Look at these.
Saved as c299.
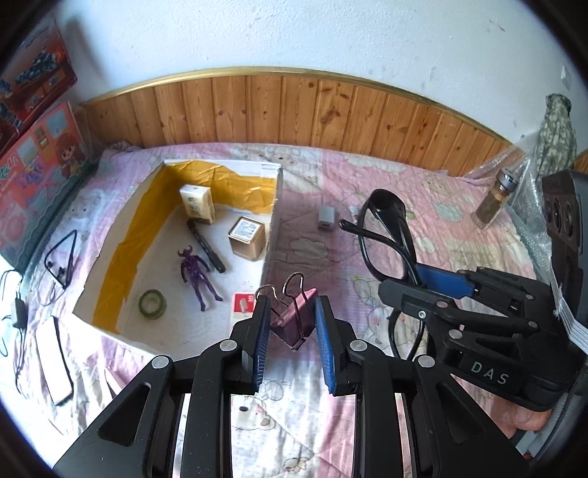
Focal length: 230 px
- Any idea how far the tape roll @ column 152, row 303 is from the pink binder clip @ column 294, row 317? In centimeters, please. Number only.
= 29.2
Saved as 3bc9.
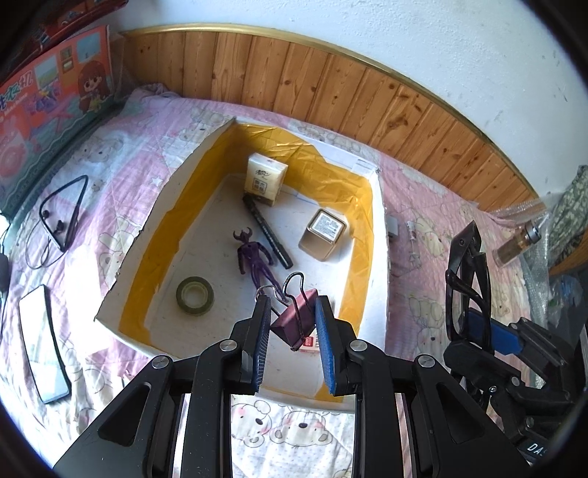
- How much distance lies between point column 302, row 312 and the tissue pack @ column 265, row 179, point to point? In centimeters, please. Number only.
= 23.9
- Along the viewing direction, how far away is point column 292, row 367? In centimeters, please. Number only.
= 24.6
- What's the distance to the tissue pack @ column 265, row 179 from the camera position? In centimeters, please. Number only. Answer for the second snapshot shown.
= 31.9
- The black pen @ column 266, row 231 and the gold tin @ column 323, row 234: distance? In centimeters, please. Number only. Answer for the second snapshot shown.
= 8.1
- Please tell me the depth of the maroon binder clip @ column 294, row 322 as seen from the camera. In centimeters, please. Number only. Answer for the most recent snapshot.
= 12.1
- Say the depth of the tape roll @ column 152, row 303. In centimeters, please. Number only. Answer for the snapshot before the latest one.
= 30.3
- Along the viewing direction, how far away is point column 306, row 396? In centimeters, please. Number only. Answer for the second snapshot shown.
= 22.3
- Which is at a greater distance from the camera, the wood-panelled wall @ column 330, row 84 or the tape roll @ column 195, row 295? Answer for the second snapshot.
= wood-panelled wall
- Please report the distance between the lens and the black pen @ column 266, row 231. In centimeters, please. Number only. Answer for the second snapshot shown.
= 32.2
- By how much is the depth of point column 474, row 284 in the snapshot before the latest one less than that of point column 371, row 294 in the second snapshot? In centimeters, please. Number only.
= 9.3
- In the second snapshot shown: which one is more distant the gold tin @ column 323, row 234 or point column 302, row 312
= gold tin @ column 323, row 234
